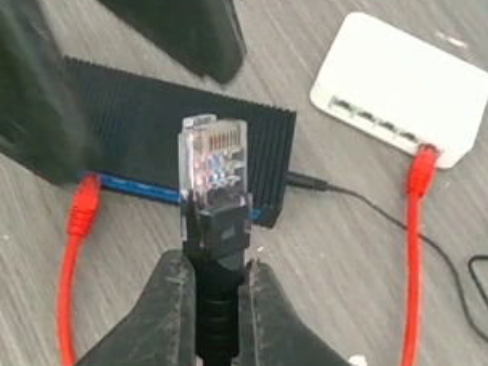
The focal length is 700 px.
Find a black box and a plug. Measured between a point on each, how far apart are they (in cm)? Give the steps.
Black box: pixel (116, 110), depth ≈ 39.1 cm
Plug: pixel (213, 163), depth ≈ 12.4 cm
Difference across the image ≈ 7.5 cm
Depth difference = 39.1 - 12.4 = 26.7 cm
Straight-line distance = √(difference across the image² + depth difference²) = √(7.5² + 26.7²) = 27.7 cm
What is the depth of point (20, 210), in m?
0.385
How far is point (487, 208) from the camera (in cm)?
43.7
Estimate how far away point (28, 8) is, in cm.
12.4
